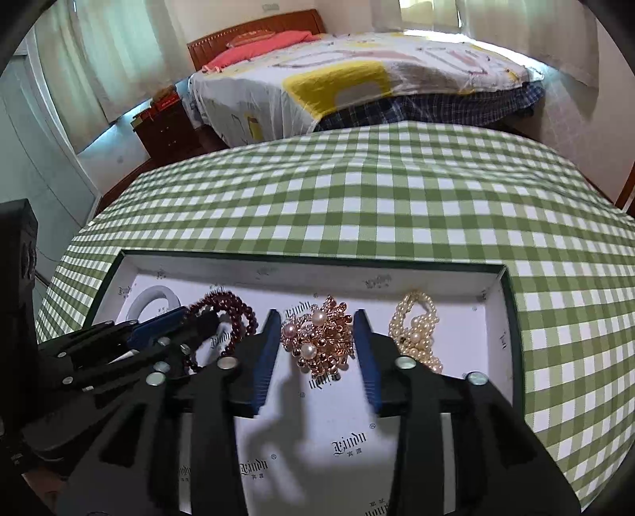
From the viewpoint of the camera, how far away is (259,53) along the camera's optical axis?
1.319m

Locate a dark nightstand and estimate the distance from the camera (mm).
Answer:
[166,127], 1497 mm

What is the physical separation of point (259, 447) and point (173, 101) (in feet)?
7.133

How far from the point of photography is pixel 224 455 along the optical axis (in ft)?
0.124

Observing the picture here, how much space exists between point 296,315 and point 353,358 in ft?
0.152

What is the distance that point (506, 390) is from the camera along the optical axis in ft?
0.271

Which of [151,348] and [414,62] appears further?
[414,62]

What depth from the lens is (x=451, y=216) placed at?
17.9 cm

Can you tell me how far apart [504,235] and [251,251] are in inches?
8.44

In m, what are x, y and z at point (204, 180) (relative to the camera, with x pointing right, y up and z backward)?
(-0.159, 0.106, -0.306)

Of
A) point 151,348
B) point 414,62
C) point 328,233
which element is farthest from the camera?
point 414,62

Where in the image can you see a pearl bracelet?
[417,329]

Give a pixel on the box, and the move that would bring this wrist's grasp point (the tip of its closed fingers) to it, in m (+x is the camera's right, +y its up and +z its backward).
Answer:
(512, 317), offset (0.101, 0.004, 0.034)

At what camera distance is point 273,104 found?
37.9cm

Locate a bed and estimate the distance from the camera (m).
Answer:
(357, 71), 0.358 m

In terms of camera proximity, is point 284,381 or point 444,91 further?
point 444,91

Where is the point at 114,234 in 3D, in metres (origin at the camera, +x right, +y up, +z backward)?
(-0.328, 0.035, -0.294)

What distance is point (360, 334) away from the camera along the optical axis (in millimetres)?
97

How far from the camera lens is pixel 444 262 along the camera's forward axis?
0.123 m

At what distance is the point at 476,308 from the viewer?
131 mm

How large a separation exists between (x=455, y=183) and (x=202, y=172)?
33.2 cm
